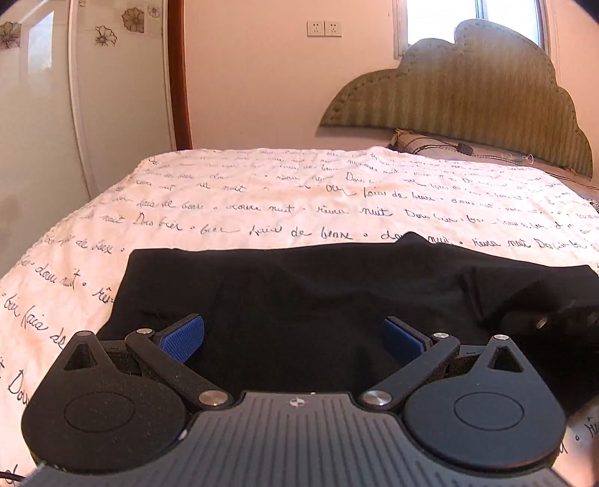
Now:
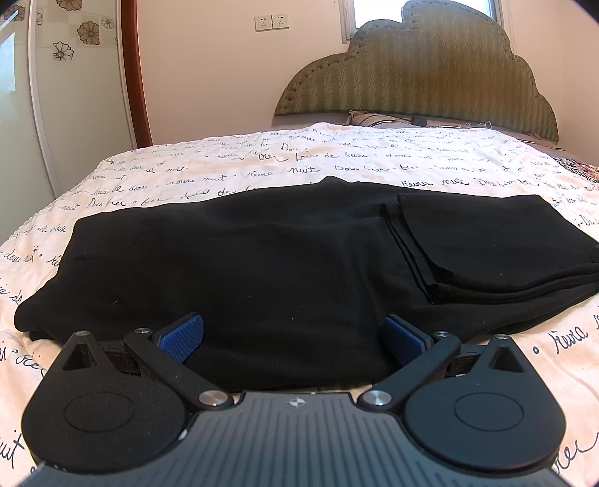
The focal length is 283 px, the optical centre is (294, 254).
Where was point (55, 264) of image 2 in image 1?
[104, 300]
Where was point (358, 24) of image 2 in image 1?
[410, 41]
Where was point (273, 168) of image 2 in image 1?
[343, 204]
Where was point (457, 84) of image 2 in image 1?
[503, 113]
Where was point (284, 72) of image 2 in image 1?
[333, 82]
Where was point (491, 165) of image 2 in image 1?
[545, 219]
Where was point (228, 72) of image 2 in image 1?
[276, 76]
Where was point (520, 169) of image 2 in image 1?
[569, 225]
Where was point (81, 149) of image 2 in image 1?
[118, 140]
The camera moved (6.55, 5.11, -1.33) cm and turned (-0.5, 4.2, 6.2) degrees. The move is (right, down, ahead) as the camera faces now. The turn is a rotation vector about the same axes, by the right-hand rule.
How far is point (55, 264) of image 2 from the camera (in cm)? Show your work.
In image 1: (104, 300)
Lens distortion: too large to triangulate
Depth: about 22.1 cm
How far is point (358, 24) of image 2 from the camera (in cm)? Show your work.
In image 1: (410, 41)
Lens distortion: too large to triangulate
Depth: about 113.8 cm
